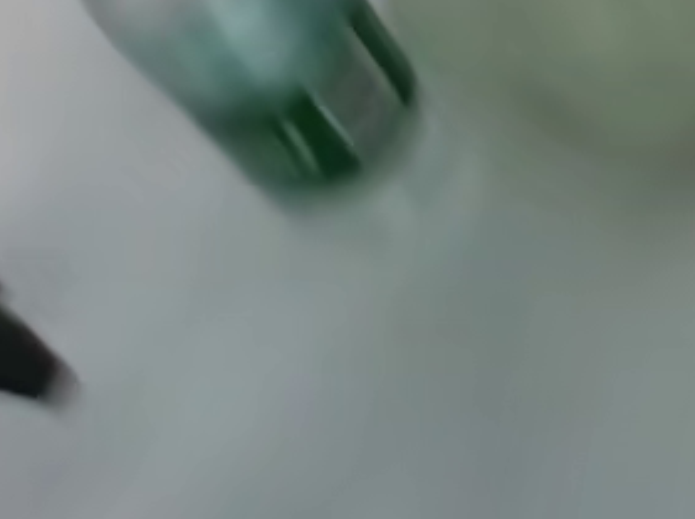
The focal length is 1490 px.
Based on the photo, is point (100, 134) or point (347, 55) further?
point (100, 134)

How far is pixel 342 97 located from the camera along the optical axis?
0.41 metres

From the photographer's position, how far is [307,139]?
0.42 meters

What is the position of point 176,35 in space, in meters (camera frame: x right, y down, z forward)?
(-0.042, -0.055, 0.384)

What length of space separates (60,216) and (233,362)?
100mm

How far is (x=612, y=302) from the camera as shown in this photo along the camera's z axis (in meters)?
0.41

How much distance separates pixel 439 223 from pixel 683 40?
3.56 inches

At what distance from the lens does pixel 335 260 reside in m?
0.47

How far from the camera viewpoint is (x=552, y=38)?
1.503 ft

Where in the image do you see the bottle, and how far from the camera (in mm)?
(238, 25), 384 mm

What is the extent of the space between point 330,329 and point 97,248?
3.94 inches

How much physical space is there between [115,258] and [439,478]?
151mm

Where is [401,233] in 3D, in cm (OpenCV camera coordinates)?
(1.7, -0.8, 45.9)

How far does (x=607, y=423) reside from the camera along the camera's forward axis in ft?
1.30

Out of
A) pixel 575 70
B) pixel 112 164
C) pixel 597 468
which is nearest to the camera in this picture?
pixel 597 468

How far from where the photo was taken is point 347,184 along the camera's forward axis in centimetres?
44.1

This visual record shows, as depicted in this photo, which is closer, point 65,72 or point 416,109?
point 416,109

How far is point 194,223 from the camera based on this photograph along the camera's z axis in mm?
499
